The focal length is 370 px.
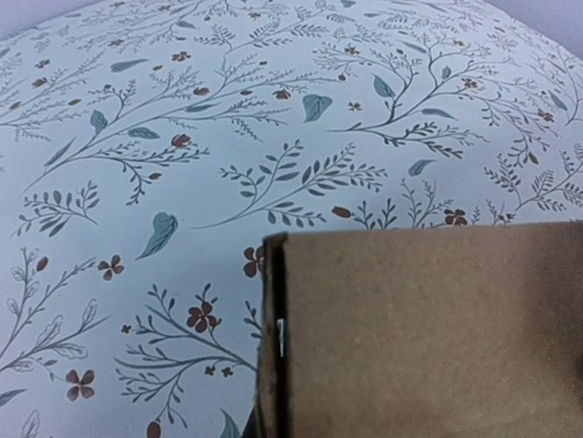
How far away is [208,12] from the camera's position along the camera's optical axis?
0.335 m

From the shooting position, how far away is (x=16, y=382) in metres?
0.115

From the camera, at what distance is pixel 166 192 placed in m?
0.182

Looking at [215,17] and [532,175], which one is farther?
[215,17]

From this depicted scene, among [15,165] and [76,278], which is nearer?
[76,278]

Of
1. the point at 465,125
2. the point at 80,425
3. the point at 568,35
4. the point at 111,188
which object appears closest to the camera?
the point at 80,425

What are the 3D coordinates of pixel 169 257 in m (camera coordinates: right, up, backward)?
(-0.054, -0.017, -0.159)

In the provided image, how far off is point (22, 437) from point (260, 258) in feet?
0.427

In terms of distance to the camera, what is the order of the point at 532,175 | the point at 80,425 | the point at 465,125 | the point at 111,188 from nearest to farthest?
the point at 80,425 → the point at 111,188 → the point at 532,175 → the point at 465,125

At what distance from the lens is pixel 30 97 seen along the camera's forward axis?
237mm

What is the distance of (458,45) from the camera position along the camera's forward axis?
330 mm

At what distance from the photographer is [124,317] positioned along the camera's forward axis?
139 mm

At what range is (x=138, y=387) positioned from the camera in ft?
0.402

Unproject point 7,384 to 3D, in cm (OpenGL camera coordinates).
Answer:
(-11.9, -7.0, -11.3)

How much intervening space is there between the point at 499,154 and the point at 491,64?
0.152m

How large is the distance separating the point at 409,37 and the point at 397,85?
10.7cm

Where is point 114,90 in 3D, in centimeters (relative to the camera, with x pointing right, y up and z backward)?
(-13.0, 9.4, -23.9)

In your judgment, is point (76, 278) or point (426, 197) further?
point (426, 197)

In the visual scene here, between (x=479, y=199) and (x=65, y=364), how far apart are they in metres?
0.223

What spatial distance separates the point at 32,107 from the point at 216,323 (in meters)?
0.229

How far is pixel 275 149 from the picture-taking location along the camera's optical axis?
0.678 feet

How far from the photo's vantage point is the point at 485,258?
2.18 inches

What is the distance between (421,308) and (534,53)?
466 millimetres
